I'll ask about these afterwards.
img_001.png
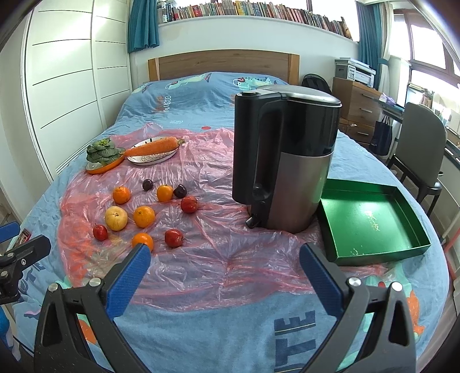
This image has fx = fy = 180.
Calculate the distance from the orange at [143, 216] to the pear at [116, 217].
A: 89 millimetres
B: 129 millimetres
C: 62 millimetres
C

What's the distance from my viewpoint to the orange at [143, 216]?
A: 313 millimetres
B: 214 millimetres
A

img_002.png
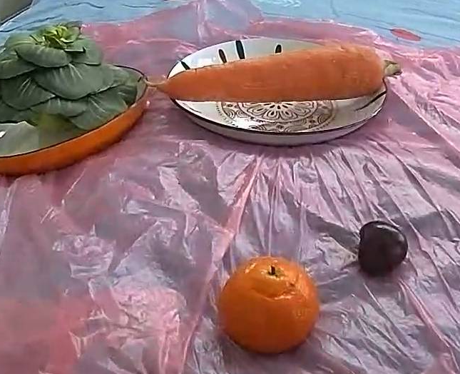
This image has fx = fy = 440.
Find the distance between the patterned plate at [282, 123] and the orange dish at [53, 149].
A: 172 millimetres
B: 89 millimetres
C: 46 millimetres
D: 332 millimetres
A

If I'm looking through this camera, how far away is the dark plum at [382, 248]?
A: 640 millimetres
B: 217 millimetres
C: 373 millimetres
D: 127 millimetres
B

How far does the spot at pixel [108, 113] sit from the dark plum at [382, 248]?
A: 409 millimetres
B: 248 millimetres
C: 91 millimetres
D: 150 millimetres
B

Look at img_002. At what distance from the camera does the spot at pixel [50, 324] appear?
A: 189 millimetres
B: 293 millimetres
A

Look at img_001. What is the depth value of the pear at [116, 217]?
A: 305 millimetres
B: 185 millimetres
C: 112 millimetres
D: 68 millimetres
A

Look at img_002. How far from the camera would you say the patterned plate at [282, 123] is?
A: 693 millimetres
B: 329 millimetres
B

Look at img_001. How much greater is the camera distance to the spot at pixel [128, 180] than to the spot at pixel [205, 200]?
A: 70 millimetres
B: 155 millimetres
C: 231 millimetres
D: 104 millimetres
A

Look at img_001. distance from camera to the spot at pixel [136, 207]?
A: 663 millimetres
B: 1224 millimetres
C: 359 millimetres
C

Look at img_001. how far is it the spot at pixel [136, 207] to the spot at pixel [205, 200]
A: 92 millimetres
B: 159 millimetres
B

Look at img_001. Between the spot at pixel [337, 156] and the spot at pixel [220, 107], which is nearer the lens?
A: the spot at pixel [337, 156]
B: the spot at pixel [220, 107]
A

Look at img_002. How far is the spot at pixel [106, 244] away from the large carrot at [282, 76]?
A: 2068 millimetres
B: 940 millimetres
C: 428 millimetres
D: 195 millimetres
D

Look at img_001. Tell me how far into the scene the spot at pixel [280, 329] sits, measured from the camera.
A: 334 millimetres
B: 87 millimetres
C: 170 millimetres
C

